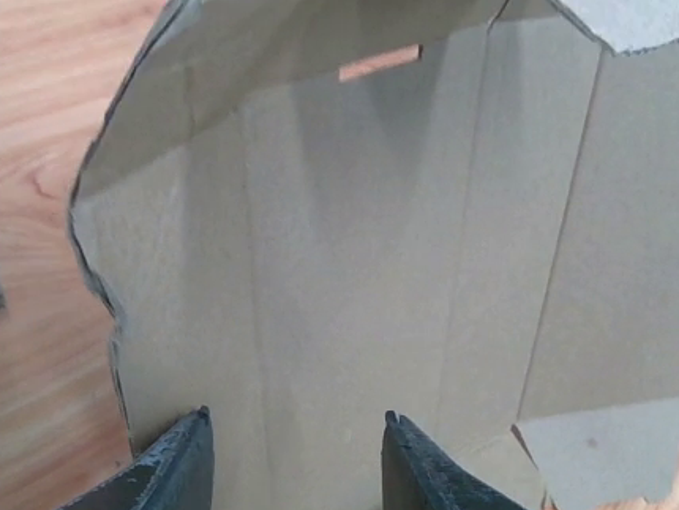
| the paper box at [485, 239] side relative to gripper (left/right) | right |
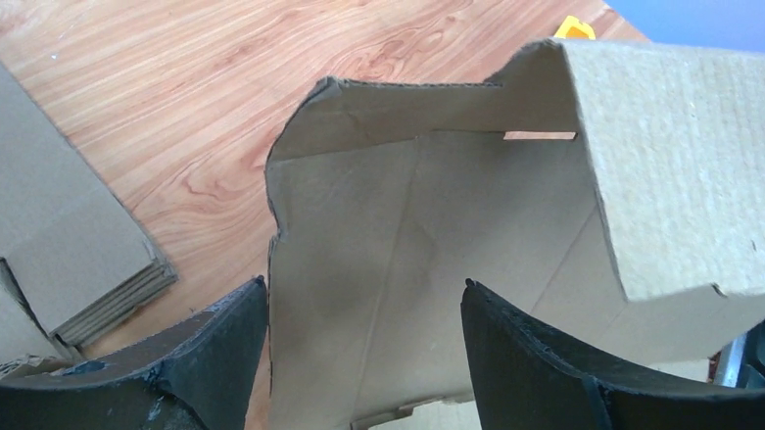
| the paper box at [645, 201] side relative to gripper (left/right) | right |
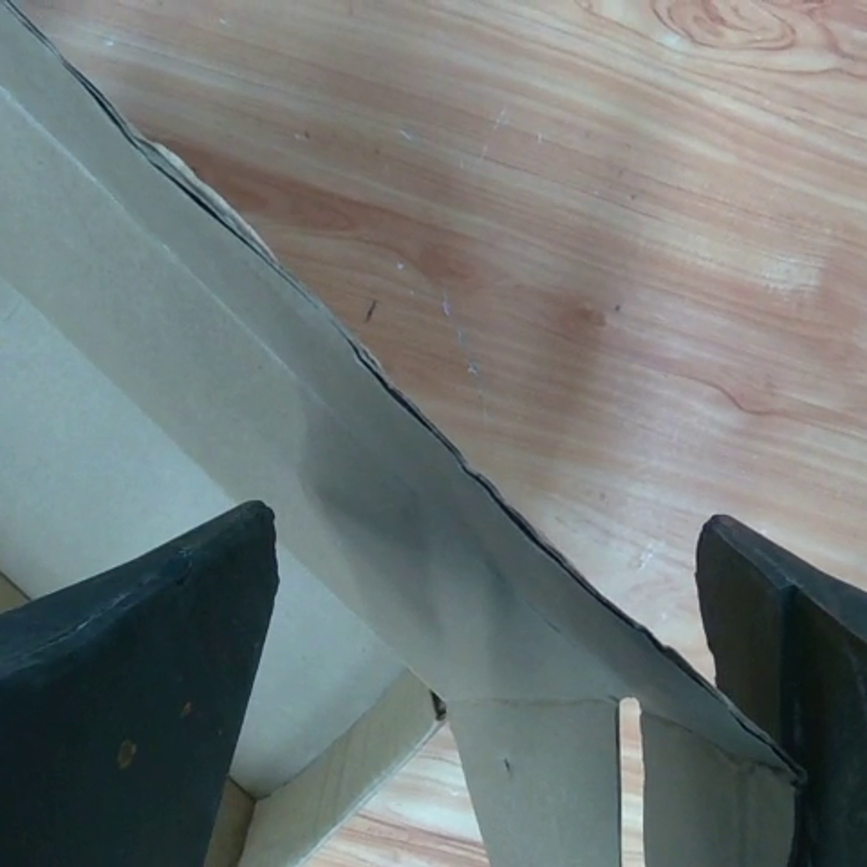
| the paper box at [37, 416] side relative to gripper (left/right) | left |
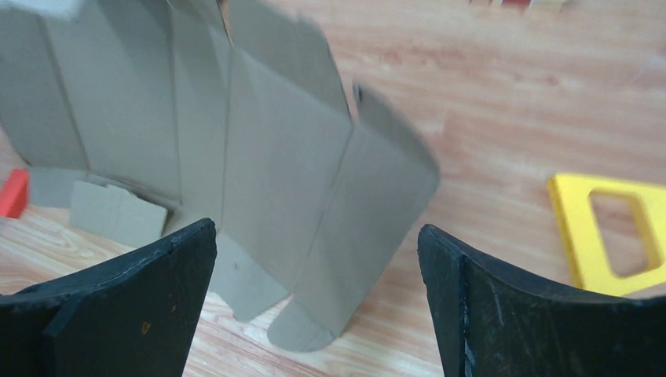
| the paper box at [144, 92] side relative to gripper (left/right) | left |
